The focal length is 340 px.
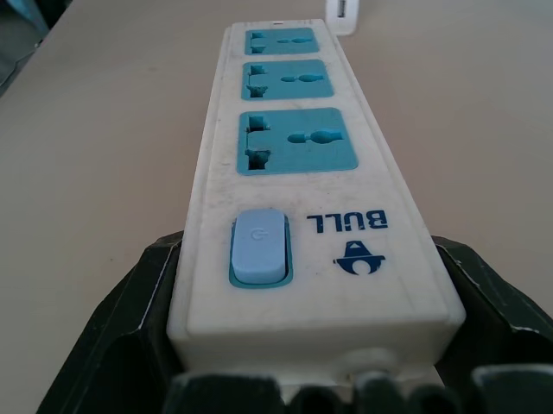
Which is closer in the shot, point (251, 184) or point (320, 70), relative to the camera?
point (251, 184)

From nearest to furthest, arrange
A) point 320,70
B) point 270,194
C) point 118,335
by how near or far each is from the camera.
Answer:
point 118,335
point 270,194
point 320,70

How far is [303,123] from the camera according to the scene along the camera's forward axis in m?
0.104

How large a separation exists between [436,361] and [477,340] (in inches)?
0.45

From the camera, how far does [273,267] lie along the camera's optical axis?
6.5 cm

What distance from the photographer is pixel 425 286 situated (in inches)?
2.55

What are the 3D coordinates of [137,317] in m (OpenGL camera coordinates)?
(-0.023, -0.019, -0.059)

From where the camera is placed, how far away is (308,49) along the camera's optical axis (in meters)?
0.145

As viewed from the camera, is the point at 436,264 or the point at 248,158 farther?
the point at 248,158

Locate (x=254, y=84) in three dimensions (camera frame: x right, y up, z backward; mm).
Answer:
(-6, 44, -123)

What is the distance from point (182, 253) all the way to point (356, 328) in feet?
0.123

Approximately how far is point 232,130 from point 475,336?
0.080 meters

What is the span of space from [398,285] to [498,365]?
21 mm

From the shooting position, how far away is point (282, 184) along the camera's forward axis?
0.085 metres

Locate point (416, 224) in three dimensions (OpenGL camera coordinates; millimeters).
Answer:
(32, -4, -74)

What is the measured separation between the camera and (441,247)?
7.5cm

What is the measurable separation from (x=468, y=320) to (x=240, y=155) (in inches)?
2.59

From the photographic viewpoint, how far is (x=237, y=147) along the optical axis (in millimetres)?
97

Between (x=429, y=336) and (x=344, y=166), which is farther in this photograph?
(x=344, y=166)

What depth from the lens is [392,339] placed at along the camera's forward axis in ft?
0.208

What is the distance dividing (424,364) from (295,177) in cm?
5.1

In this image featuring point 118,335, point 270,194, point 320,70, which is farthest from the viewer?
point 320,70

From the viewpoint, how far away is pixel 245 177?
0.288 ft
